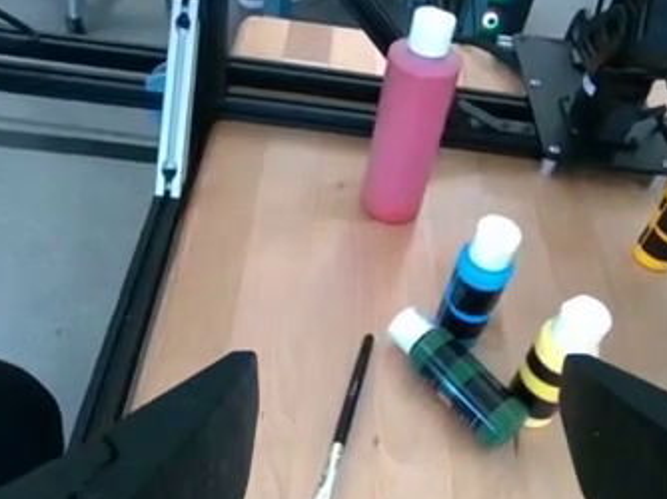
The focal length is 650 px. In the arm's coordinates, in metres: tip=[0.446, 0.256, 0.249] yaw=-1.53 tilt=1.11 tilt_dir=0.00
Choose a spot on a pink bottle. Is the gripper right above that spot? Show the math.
Pink bottle: at (424, 62)
Going straight down, the gripper lands: below the image
Gap right in the image ≈ 0.043 m
Gap up in the image ≈ 0.323 m
Image right, in the arm's axes = (cos(yaw), sin(yaw)) = (cos(-1.53), sin(-1.53)) = (0.041, -0.999)
Image up, in the arm's axes = (-sin(yaw), cos(yaw)) = (0.999, 0.041)
Move = gap right * image right + gap up * image up = 0.043 * (0.041, -0.999) + 0.323 * (0.999, 0.041) = (0.324, -0.030) m
Target = tip + move = (0.446, 0.256) + (0.324, -0.030) = (0.770, 0.226) m
Length of the move = sqrt(0.324^2 + (-0.030)^2) = 0.325 m
Lined up (within 0.02 m)? 0.325 >= 0.02, so no
